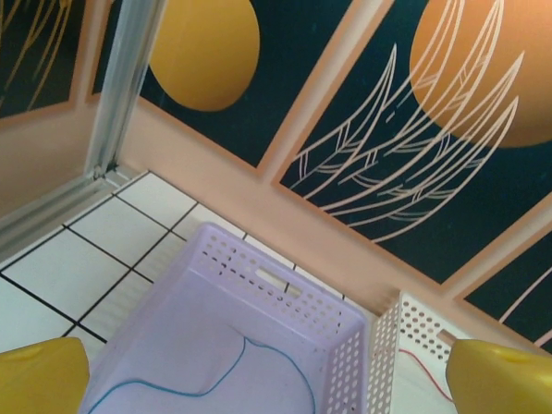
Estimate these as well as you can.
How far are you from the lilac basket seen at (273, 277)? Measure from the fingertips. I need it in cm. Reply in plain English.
The distance separating the lilac basket seen at (273, 277) from the fingertips is 40cm.
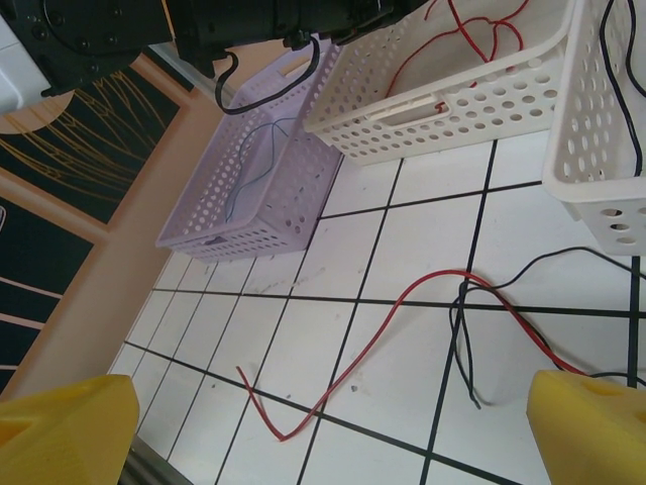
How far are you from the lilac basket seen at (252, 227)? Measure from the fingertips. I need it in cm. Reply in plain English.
The distance separating the lilac basket seen at (252, 227) from the fingertips is 34cm.
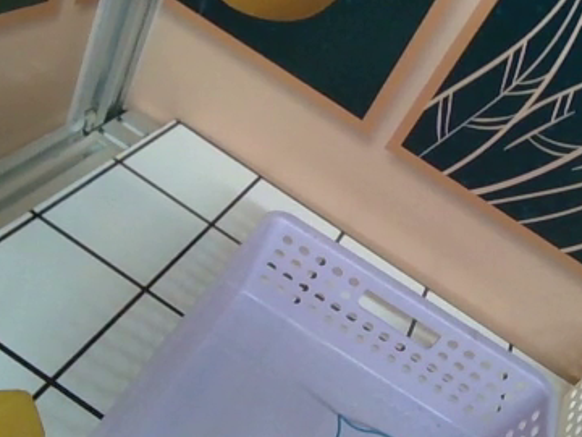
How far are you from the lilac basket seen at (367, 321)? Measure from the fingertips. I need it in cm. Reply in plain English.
The distance separating the lilac basket seen at (367, 321) from the fingertips is 41cm.
